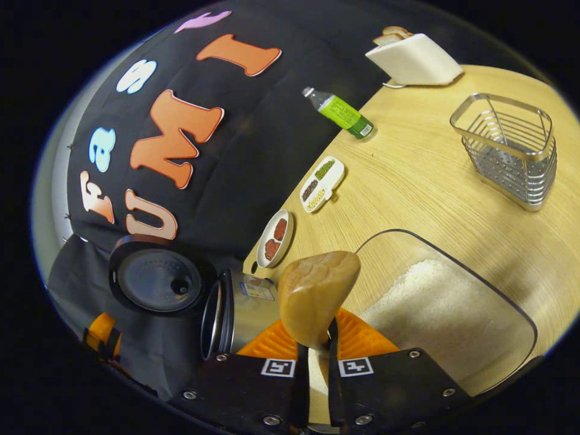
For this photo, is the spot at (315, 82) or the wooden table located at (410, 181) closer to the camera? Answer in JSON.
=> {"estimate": "wooden table located at (410, 181)"}
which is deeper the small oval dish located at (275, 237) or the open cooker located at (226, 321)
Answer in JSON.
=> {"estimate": "small oval dish"}
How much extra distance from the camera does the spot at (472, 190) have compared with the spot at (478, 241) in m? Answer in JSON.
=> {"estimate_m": 0.025}
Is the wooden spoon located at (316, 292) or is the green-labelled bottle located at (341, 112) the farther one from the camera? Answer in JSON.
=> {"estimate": "green-labelled bottle"}
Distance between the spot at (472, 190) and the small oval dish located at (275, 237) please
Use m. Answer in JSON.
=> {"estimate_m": 0.539}
